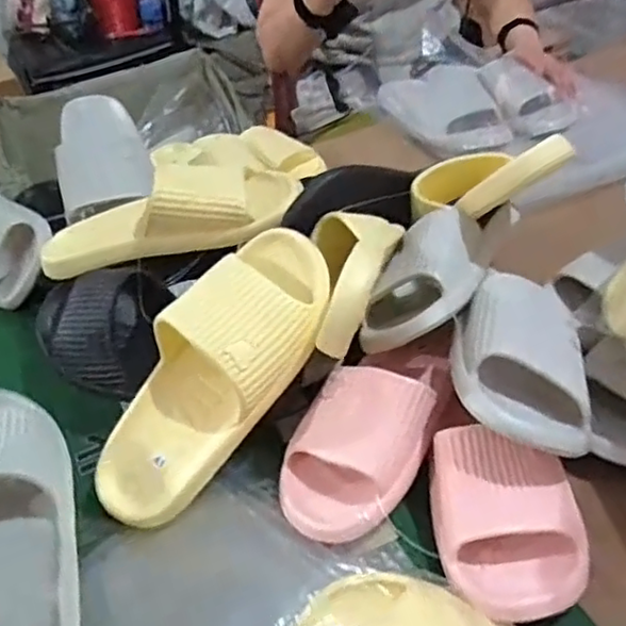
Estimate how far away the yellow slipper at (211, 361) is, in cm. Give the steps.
Edge pixels: (315, 246), (100, 504)
Real size across the view ≈ 26.6 cm
Apparent size = √((315 − 100)² + (504 − 246)²) = 336 px
Focal length ≈ 690 px
Distance = focal length × real size / apparent size = 690 × 26.6 / 336 = 54.6 cm
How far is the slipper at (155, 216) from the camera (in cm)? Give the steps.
Edge pixels: (45, 243), (300, 192)
Real size across the view ≈ 25.2 cm
Apparent size = √((300 − 45)² + (243 − 192)²) = 260 px
Distance = focal length × real size / apparent size = 690 × 25.2 / 260 = 66.9 cm
